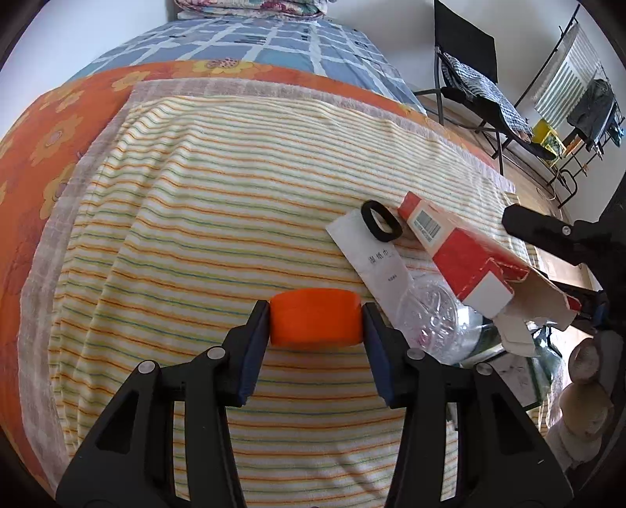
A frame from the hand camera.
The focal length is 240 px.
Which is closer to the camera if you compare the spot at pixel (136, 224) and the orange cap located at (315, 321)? orange cap located at (315, 321)
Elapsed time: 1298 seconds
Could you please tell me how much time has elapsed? The elapsed time is 1298 seconds.
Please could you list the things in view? There is a black gripper, an orange cylindrical object, a striped cloth, a bed, a red and white box, a clear plastic item, a white packet, a black ring, a black chair and a rack with clothes.
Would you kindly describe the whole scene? A black two-fingered gripper holds a round orange object over a striped cloth spread on a bed with floral and blue patterned covers. To the right lie a red and white box, a clear plastic item, a white packet and a black ring. In the background there are a black chair and a rack with clothes hanging on it.
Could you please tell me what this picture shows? A black gripper is holding an orange cylindrical object above a striped cloth on a bed, with a few small items lying nearby.
